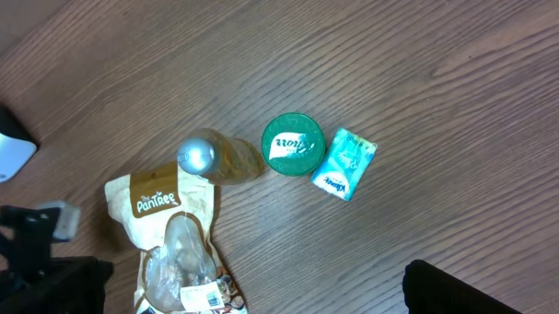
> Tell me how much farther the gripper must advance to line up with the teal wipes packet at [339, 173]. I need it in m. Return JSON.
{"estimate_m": 0.244}
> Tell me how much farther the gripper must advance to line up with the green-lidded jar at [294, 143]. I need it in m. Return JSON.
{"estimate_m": 0.209}
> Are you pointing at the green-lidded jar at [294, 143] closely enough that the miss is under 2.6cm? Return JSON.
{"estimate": false}
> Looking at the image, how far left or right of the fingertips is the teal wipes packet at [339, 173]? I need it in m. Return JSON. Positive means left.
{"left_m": -0.090}
